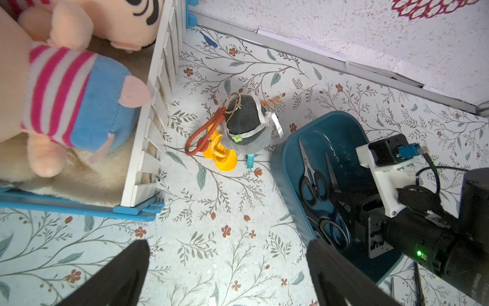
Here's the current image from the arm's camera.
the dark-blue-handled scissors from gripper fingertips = 264 mm.
